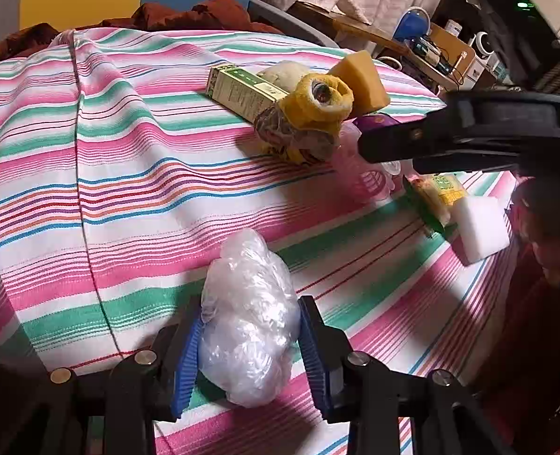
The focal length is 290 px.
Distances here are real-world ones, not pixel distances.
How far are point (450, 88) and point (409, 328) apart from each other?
1.847 meters

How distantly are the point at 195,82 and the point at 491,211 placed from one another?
32.4 cm

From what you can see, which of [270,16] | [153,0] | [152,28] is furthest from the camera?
[270,16]

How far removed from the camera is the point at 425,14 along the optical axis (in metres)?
1.388

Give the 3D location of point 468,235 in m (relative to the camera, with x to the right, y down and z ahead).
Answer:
(0.167, 0.007, 0.216)

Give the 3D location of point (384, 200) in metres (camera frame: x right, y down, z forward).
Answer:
(0.088, -0.022, 0.232)

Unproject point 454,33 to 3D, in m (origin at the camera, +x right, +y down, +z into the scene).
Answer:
(1.363, -1.442, 1.516)

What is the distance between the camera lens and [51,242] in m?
0.111

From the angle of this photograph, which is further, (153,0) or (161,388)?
(153,0)

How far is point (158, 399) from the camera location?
0.061 m

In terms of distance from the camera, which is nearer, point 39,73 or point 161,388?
point 161,388

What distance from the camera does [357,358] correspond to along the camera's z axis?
0.077 metres

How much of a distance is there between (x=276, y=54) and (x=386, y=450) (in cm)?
44.7

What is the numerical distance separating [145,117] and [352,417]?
0.673 ft

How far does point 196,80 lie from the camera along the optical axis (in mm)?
256

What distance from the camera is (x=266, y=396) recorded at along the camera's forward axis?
0.092 metres

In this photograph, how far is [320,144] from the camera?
190mm

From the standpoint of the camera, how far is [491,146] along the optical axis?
10.0 centimetres

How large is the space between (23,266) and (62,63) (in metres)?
0.259

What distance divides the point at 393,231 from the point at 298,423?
0.154 meters

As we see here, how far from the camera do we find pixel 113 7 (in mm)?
544

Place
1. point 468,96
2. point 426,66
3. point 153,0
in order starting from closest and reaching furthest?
point 468,96
point 153,0
point 426,66

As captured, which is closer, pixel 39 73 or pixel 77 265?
pixel 77 265
